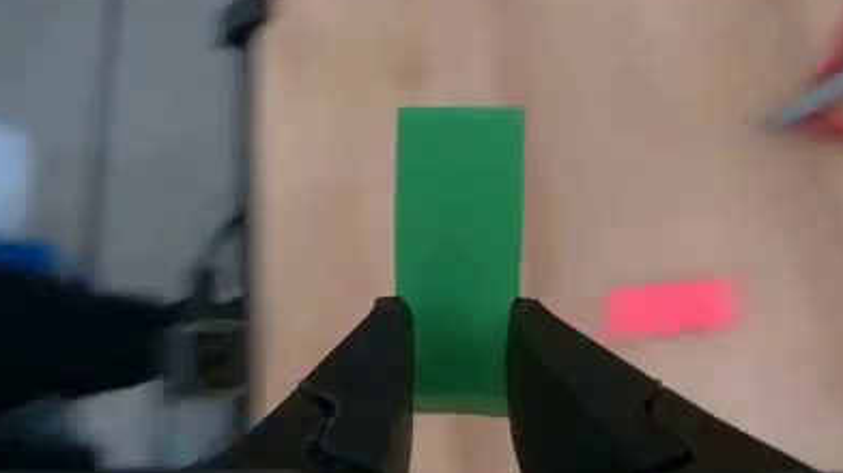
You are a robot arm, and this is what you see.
Reading the photo as a north-up map, which of the pink eraser at 669,308 or the green eraser at 459,170 would you reach first when walking in from its southern edge?
the pink eraser
If the camera's far clipping plane were pulled steadily inward, which of the green eraser at 459,170 or the pink eraser at 669,308 would get clipped first?
the pink eraser
If the pink eraser at 669,308 should be pushed away from the green eraser at 459,170, do the fingers go on its right or left side in the camera image?
left
Suppose the robot wants the pink eraser at 669,308 to leave its view as fast as possible. Should it rotate the camera left or right?
left
